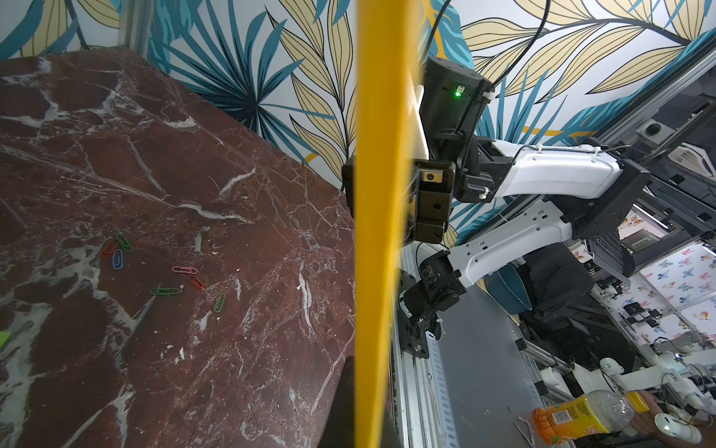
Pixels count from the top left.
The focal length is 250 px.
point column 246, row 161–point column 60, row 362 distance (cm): 40.8
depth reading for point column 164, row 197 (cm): 38.2
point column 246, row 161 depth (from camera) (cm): 55.1
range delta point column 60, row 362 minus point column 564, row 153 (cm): -11.8
